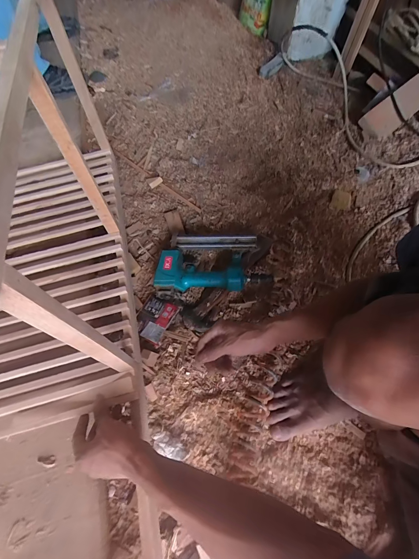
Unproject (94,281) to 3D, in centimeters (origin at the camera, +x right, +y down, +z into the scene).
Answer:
(-22.9, 0.3, 55.1)

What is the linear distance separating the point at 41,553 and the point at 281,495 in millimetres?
366

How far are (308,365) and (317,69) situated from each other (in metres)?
1.29

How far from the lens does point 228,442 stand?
0.51m

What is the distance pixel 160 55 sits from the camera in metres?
1.15

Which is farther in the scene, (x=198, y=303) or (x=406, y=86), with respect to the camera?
(x=406, y=86)

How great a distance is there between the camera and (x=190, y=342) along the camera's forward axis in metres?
0.59

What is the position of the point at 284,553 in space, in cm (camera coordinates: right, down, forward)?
(6.9, 25.3, 26.6)

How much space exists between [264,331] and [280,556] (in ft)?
0.79

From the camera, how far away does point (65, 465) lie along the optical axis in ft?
1.48

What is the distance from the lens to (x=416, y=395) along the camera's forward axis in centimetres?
17.7

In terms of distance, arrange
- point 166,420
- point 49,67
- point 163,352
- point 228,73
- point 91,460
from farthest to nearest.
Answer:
point 228,73 > point 49,67 > point 163,352 > point 166,420 > point 91,460

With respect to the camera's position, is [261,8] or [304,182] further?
[261,8]

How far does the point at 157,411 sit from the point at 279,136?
2.944ft

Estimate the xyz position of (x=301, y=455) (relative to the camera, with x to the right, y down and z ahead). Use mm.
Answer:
(164, 315, 507)

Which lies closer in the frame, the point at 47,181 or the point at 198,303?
the point at 198,303

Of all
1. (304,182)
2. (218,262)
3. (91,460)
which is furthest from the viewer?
(304,182)

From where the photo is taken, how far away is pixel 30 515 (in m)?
0.43

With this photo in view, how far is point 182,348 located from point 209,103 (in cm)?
91.5

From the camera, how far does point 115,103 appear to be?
99.1 centimetres

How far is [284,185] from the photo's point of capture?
0.79m

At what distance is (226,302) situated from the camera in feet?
2.10

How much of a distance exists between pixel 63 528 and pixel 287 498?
1.140 ft
